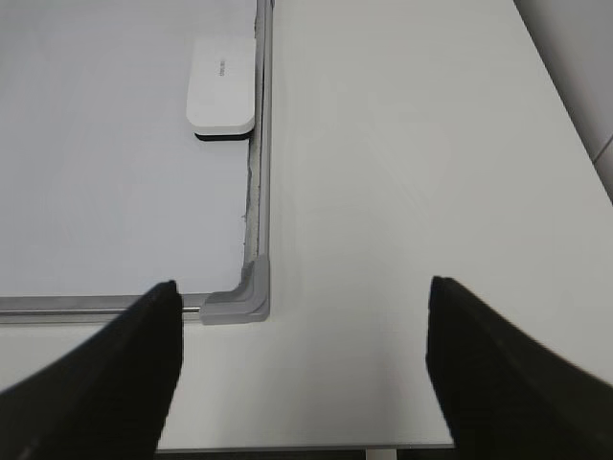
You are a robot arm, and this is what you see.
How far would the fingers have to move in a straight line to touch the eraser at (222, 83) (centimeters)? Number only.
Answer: 37
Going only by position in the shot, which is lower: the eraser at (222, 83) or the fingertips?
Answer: the fingertips
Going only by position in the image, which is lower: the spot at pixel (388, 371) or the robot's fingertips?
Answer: the spot at pixel (388, 371)
